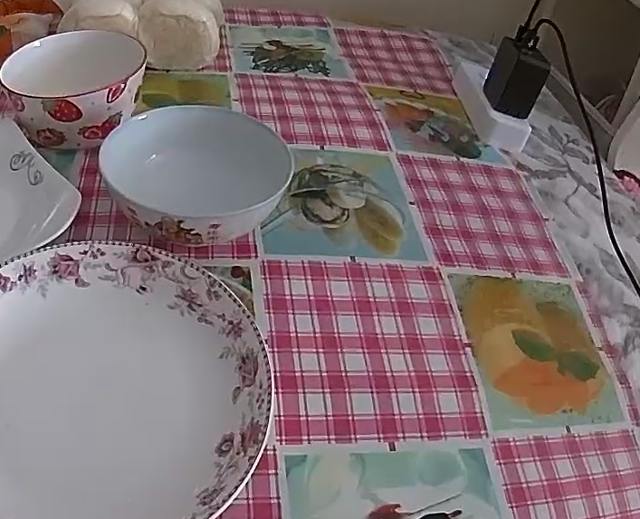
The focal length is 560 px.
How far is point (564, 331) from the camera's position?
361 mm

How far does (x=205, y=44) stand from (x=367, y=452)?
37.8cm

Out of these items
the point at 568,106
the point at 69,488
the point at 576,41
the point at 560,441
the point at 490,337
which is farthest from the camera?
the point at 576,41

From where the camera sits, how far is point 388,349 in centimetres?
31.6

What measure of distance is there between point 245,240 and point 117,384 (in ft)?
0.434

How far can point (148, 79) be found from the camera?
0.472m

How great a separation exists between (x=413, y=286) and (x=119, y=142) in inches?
8.04

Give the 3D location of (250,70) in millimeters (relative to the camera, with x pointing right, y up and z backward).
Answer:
(-58, 185, -517)

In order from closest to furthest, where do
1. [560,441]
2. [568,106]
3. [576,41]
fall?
[560,441] < [568,106] < [576,41]

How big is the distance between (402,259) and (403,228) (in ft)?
0.100

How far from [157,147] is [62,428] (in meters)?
0.192

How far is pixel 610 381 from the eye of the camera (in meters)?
0.341

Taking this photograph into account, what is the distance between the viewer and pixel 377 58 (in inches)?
23.13

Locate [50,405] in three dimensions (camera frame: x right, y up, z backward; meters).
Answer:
(-0.130, -0.070, -0.240)

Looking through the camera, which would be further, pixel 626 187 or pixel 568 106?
pixel 568 106

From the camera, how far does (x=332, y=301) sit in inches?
13.06

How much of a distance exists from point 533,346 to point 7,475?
317 millimetres

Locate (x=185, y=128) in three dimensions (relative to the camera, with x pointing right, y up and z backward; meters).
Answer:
(-0.085, 0.088, -0.354)

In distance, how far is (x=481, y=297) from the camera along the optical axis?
0.363 meters

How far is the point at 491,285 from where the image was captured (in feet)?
1.224

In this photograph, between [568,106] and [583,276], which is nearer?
[583,276]

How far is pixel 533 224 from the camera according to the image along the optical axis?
43.4 centimetres

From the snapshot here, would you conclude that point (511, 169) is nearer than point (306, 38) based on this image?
Yes
